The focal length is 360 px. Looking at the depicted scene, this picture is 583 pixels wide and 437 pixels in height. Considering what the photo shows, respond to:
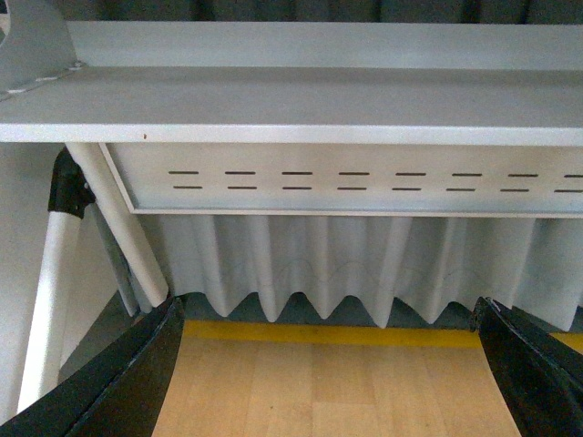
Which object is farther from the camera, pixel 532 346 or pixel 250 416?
pixel 250 416

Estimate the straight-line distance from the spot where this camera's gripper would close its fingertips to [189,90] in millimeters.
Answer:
398

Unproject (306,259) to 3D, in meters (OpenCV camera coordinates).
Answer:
(0.031, 0.071, 0.739)

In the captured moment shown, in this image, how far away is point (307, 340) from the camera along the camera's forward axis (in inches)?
30.36

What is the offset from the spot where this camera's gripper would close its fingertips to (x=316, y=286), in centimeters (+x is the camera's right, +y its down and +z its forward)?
(4.3, 10.7, 64.8)

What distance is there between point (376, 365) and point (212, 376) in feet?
1.06

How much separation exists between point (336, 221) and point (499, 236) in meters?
0.29

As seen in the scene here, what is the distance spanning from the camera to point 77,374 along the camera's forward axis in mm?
69

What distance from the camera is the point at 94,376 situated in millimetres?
70

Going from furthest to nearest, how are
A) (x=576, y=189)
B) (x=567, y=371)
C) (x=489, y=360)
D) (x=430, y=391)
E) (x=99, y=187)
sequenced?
(x=430, y=391), (x=576, y=189), (x=99, y=187), (x=489, y=360), (x=567, y=371)

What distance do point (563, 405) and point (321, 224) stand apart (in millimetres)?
586

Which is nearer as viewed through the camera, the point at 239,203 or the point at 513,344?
the point at 513,344

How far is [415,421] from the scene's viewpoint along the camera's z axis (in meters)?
0.64

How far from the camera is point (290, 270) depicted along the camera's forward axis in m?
0.76

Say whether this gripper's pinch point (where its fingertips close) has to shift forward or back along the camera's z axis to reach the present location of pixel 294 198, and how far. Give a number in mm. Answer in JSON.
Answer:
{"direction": "forward", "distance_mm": 471}

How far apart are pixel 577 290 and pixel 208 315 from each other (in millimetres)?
719

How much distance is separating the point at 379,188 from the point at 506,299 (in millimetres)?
347

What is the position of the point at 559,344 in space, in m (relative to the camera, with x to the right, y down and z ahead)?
(0.057, 0.026, 0.077)

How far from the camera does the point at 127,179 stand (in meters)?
0.55

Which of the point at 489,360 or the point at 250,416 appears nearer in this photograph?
the point at 489,360

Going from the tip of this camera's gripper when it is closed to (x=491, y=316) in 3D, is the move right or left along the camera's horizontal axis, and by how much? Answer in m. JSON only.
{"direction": "right", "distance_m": 0.042}

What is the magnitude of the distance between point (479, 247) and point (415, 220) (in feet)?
0.45

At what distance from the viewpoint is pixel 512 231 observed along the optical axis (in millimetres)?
646

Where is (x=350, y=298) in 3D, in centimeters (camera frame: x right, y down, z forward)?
(13.2, 16.6, 81.4)

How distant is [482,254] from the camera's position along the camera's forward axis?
2.267 ft

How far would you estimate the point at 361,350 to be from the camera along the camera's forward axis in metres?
0.75

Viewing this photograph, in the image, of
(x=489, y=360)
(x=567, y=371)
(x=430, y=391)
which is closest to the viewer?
(x=567, y=371)
